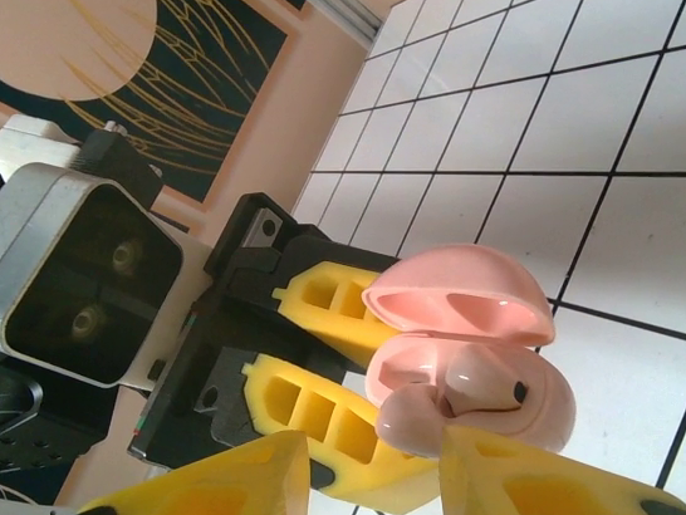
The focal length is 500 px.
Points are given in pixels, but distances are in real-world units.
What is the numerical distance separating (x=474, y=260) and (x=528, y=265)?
0.948ft

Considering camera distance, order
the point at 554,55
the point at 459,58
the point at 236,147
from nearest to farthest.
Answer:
the point at 554,55 → the point at 459,58 → the point at 236,147

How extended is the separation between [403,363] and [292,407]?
0.116ft

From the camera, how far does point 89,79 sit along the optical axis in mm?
698

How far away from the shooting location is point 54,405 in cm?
22.3

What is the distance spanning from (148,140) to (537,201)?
0.579 meters

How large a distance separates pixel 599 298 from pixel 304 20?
699 millimetres

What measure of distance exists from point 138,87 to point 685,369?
0.737 metres

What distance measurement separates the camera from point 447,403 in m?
0.105

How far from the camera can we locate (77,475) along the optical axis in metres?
0.758

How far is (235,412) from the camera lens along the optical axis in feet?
0.437

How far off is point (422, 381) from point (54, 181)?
95 millimetres

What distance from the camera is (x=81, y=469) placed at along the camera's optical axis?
75.9 centimetres

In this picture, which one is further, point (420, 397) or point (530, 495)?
point (420, 397)

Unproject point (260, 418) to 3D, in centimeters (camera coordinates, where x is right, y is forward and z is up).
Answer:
(-2.2, 13.0, -4.2)

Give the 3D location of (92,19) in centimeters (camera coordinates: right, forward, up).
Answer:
(-34.0, 69.0, 32.3)

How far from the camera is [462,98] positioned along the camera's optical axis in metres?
0.532

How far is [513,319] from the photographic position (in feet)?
0.341

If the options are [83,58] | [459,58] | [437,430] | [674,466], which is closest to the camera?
[437,430]

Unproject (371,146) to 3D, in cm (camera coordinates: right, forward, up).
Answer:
(3.8, 65.8, 14.6)

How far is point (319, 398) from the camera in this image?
0.427 feet

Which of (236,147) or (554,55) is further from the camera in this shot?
(236,147)

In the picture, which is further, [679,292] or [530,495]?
[679,292]
